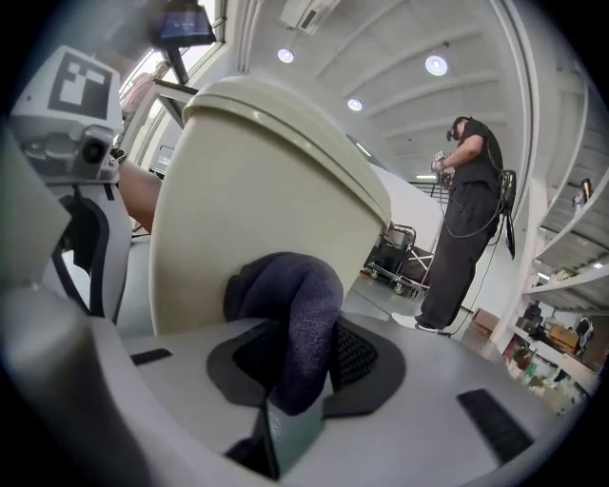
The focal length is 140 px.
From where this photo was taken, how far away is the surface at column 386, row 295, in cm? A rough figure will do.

131

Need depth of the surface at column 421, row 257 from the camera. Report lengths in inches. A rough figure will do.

80

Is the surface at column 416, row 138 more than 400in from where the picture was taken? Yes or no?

No.

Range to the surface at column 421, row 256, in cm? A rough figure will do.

203

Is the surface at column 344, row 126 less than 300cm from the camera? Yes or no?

No.

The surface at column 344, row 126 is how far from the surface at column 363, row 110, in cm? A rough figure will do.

110

